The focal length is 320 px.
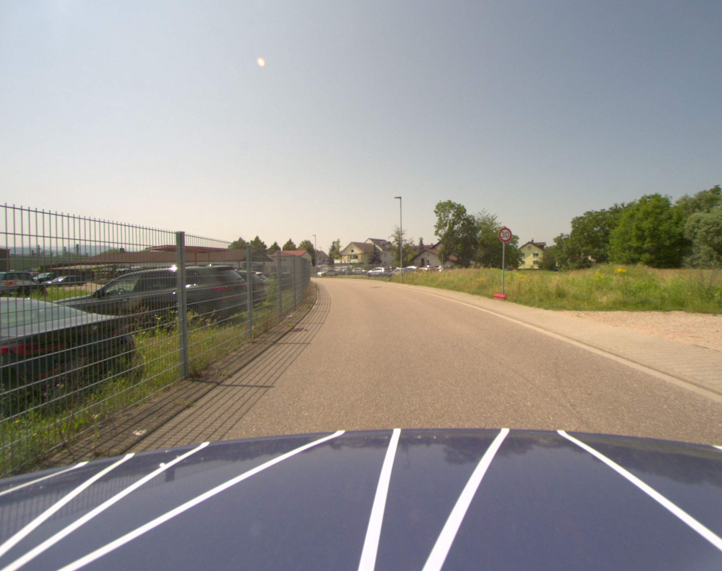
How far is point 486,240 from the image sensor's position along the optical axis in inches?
2515

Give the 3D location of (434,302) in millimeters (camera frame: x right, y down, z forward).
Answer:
(3313, 757, 13898)

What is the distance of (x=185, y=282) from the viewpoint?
494 centimetres

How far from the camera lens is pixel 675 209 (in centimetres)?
3936

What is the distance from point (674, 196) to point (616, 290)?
50.8 m

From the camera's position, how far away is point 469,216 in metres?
68.2

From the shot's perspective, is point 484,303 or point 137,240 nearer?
point 137,240

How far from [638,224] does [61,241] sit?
54.0 m

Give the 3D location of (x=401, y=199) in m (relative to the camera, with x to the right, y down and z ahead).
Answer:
(3.72, -7.57, 27.70)

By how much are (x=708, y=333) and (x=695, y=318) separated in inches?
92.5

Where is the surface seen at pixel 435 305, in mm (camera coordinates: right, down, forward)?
(3118, 826, 12866)

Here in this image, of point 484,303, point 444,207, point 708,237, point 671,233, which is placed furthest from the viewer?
point 444,207

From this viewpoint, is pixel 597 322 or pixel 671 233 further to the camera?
pixel 671 233

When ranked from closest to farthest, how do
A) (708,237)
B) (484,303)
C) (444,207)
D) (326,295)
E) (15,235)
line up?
(15,235) → (484,303) → (326,295) → (708,237) → (444,207)

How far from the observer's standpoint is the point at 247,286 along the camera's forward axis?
285 inches

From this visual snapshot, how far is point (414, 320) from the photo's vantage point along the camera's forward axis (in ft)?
32.0

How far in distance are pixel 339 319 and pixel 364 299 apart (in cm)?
580

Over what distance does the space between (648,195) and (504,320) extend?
53.9m

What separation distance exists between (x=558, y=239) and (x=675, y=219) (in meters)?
17.2

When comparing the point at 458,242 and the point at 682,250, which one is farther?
the point at 458,242

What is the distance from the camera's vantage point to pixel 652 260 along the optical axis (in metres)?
38.3

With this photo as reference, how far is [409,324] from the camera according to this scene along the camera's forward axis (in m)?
9.22

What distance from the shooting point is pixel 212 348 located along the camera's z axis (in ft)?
20.2
